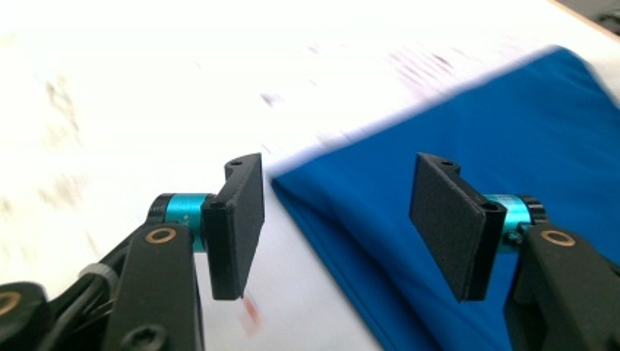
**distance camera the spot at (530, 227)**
Around 7.2 centimetres

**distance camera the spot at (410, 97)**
Around 25.5 centimetres

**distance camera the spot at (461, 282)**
Around 8.0 centimetres

